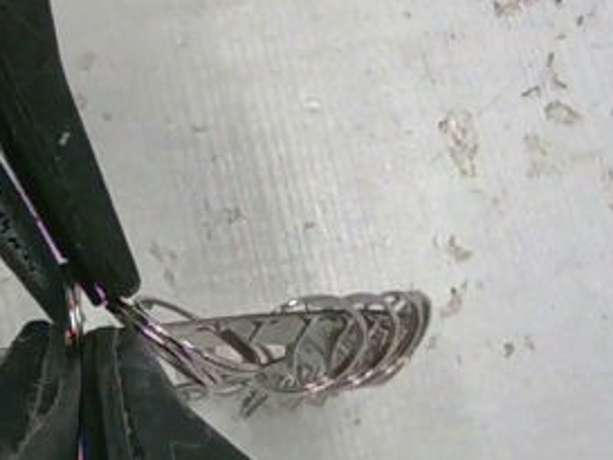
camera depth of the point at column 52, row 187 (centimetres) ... 13.4
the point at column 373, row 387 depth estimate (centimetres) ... 29.9
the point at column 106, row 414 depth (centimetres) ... 10.7
